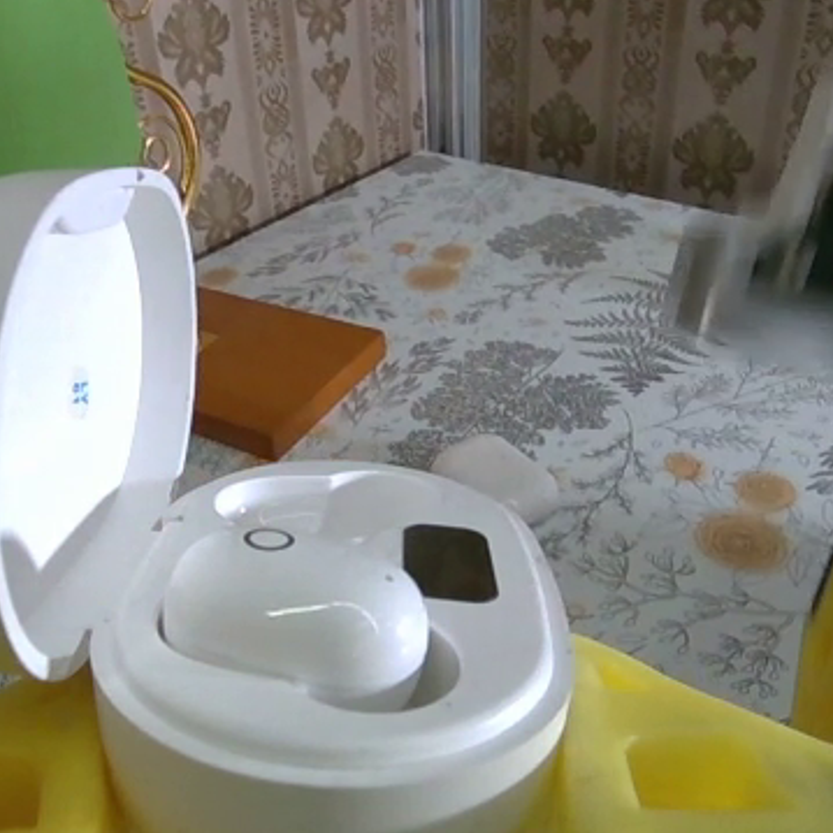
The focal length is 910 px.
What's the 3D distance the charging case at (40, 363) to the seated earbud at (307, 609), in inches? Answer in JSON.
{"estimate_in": 1.4}

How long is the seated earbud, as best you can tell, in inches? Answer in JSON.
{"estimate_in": 0.8}

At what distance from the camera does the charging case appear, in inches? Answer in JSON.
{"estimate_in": 3.3}

